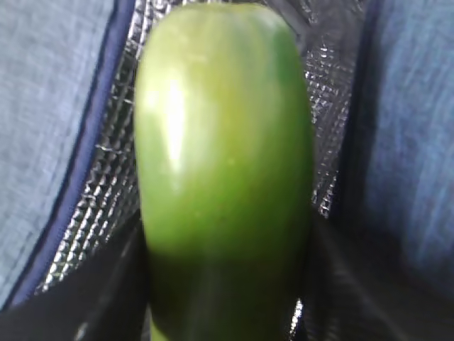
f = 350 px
How far is the cucumber at 223,163 displaced vertically from the end effector's aim, in the end effector frame? Up by 4.1 cm.
